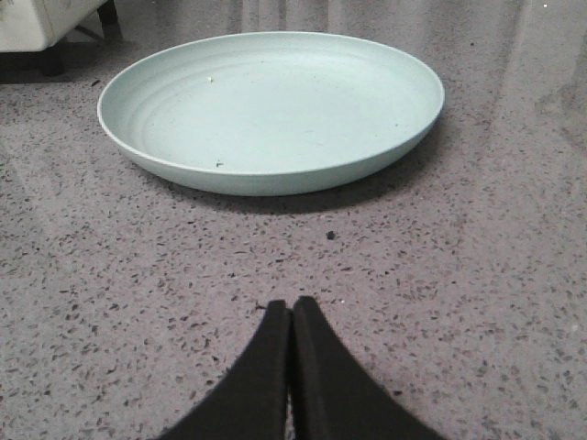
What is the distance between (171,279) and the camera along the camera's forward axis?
18.3 centimetres

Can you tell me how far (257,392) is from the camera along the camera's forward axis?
0.240 feet

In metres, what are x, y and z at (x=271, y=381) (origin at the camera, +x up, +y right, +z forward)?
(-0.029, -0.004, 0.076)

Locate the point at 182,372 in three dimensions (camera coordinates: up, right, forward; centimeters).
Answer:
(-5.4, -3.8, 15.0)

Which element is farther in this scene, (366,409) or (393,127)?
(393,127)

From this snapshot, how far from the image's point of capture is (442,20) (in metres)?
0.456

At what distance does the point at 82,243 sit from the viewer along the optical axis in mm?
202

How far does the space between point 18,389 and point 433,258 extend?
158 millimetres

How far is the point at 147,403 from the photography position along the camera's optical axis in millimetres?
142

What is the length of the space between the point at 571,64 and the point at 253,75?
0.809ft

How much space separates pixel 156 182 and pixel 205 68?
0.133m

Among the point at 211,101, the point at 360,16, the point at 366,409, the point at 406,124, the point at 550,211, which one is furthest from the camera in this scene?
the point at 360,16

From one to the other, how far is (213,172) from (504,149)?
0.545ft

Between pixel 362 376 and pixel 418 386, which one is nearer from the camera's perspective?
pixel 362 376

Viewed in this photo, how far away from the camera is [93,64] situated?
379 mm

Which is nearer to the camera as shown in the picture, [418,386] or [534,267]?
[418,386]

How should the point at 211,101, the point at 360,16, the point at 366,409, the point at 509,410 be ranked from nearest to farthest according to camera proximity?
the point at 366,409
the point at 509,410
the point at 211,101
the point at 360,16

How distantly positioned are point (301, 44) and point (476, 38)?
0.567ft

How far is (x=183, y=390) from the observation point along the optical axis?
14.5 cm

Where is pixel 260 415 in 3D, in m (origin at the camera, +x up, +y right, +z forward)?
(-0.030, -0.005, 0.066)

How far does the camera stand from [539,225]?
203 millimetres

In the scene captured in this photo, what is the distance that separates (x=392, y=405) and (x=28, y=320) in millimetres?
152

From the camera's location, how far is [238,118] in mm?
288
